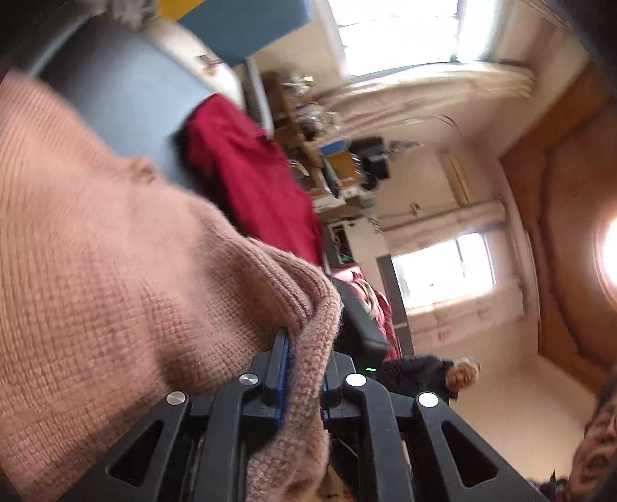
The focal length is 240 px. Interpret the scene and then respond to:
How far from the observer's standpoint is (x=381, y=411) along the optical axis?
6.0cm

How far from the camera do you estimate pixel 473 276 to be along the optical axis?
2698mm

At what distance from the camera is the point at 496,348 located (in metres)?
2.462

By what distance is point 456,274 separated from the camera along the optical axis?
280.4 centimetres

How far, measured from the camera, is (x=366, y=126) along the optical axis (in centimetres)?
151.5

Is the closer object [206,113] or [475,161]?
[206,113]

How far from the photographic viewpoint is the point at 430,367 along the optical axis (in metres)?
1.076

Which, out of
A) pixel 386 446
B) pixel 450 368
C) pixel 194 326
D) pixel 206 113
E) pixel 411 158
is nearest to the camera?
pixel 386 446

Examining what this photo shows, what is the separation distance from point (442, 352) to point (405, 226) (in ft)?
5.964

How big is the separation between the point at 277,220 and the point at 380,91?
1525 millimetres

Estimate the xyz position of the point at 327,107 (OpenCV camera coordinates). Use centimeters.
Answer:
(17.3, -113.1, 138.2)

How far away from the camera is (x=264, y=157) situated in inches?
18.72

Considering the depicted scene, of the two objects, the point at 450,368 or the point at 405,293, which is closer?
the point at 450,368

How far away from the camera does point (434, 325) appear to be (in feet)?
9.373

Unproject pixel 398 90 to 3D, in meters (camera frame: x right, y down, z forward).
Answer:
(0.674, -1.265, 1.232)

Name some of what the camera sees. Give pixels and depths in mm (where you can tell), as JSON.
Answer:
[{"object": "red garment", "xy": [251, 174], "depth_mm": 392}, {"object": "pink knitted sweater", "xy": [96, 270]}]

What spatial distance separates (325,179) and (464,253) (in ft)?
7.561

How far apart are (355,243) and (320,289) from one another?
9.481 ft
